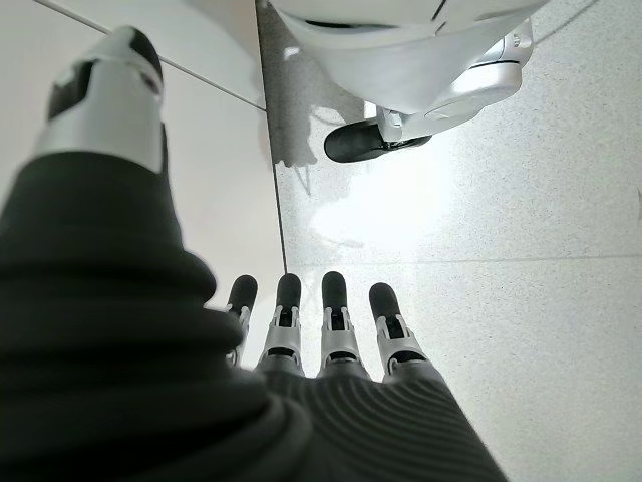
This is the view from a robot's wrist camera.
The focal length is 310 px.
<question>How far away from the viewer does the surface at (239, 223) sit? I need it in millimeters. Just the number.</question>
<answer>385</answer>
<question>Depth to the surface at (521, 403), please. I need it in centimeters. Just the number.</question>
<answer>63.1</answer>
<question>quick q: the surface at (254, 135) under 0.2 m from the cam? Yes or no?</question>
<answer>No.</answer>
